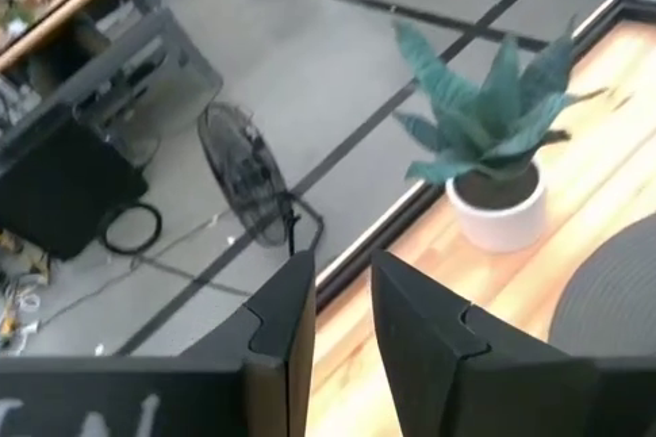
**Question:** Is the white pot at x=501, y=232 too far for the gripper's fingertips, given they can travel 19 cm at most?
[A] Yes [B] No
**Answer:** [A]

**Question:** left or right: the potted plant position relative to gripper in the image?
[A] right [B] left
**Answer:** [A]

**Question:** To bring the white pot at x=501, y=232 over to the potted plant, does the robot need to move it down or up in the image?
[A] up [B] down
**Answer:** [A]

